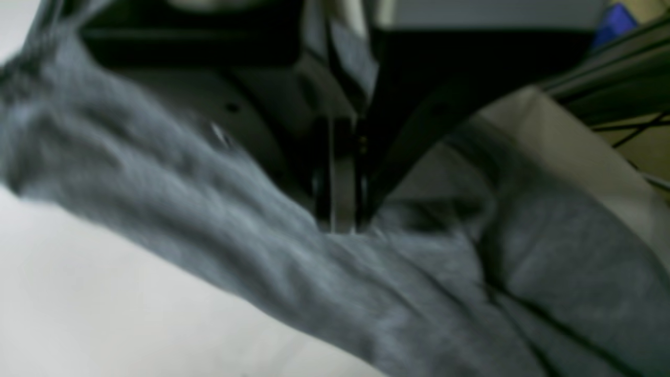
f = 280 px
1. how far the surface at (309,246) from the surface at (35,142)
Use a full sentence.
The distance of the surface at (309,246) from the surface at (35,142) is about 6.7 in.
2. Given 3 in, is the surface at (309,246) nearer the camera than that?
nope
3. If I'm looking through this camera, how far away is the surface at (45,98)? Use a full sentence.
The depth of the surface at (45,98) is 6.4 in.
